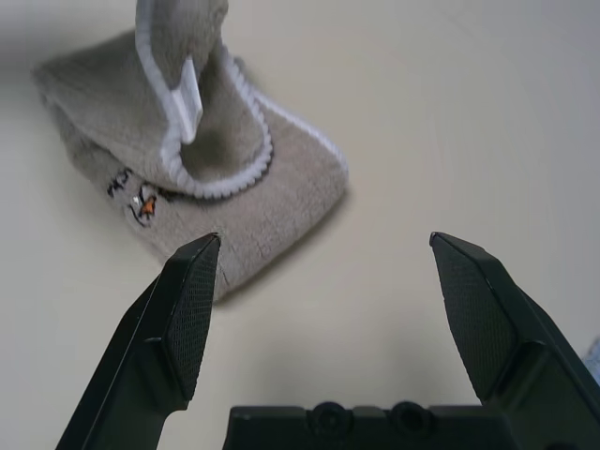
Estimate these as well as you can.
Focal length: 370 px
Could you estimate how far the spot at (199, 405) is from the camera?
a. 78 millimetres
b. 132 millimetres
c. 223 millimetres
c
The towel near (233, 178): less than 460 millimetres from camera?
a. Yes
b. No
a
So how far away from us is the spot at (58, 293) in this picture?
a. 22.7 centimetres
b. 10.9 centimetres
a
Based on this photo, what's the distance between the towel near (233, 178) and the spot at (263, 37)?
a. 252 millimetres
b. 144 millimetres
b
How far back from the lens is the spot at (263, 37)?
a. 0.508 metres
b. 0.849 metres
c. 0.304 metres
c
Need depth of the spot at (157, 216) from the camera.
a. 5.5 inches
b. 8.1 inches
b
